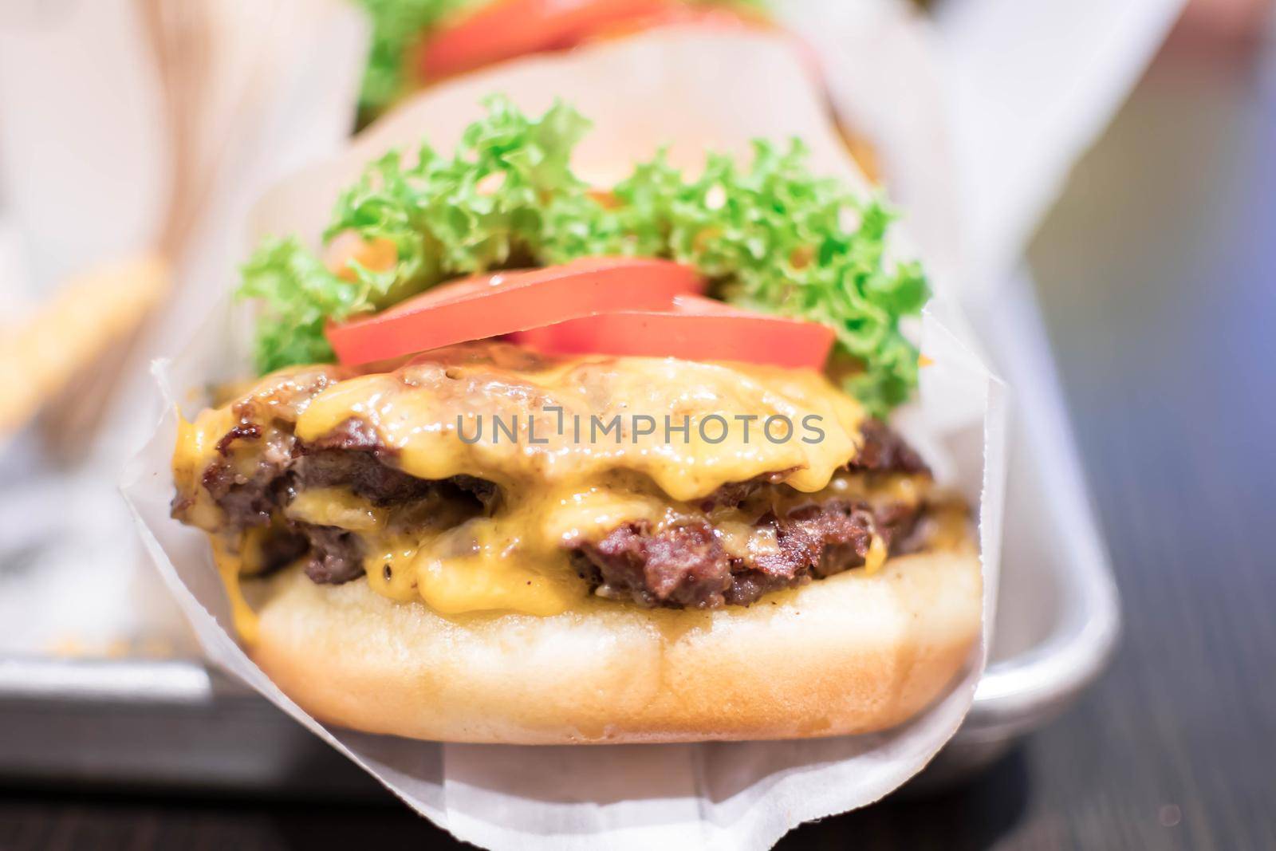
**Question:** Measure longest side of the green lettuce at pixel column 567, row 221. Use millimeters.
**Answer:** 104 mm.

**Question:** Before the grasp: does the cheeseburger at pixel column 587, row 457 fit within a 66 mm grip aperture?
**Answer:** Nope.

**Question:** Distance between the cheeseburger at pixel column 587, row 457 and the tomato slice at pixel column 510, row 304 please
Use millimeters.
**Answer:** 28 mm.

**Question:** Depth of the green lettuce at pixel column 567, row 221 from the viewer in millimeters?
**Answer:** 205 mm.

